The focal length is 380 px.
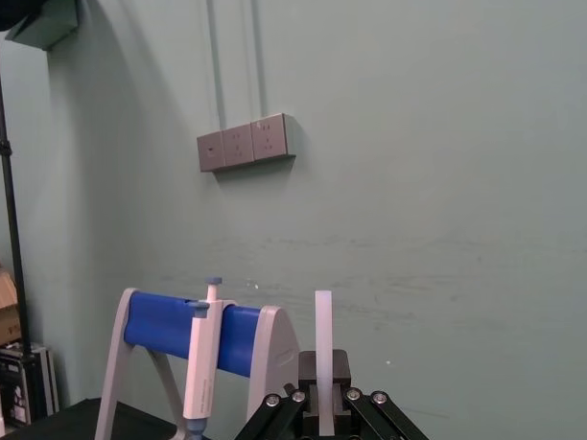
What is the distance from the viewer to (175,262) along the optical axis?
1064mm

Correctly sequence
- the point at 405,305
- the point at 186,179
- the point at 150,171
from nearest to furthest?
the point at 405,305 < the point at 186,179 < the point at 150,171

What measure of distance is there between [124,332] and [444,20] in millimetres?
706

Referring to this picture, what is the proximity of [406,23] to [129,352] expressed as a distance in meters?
0.705

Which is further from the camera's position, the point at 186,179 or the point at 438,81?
the point at 186,179

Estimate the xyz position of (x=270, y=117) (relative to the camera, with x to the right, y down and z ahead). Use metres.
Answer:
(-0.047, -0.217, 0.802)

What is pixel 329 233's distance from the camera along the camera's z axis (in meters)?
0.781

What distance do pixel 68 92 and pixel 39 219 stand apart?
53.4cm

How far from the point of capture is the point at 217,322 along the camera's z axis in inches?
15.98

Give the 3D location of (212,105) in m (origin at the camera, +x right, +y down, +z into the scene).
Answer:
(-0.201, -0.283, 0.943)

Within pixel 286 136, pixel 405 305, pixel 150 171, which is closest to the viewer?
pixel 405 305

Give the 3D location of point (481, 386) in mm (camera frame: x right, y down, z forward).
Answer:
(322, 287, 633)

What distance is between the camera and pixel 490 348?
0.620m

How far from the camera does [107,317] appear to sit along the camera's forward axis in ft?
4.221

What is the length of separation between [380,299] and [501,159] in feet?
1.073

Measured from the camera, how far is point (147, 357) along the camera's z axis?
1.185 metres

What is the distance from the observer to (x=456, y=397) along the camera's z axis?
0.657 metres

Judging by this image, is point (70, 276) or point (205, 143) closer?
point (205, 143)

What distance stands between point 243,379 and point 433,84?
778mm

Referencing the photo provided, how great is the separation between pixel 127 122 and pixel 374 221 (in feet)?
2.745

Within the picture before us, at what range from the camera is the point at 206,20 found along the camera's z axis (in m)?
0.936

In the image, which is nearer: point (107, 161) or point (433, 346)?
point (433, 346)

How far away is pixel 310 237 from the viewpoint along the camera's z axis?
80.7 centimetres
